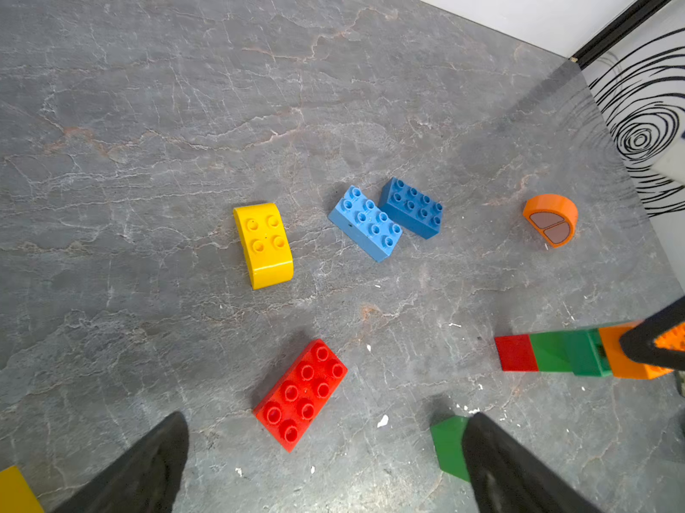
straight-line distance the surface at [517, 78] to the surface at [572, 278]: 330 millimetres
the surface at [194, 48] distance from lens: 259 millimetres
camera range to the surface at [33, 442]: 144 millimetres
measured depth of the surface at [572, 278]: 402 millimetres
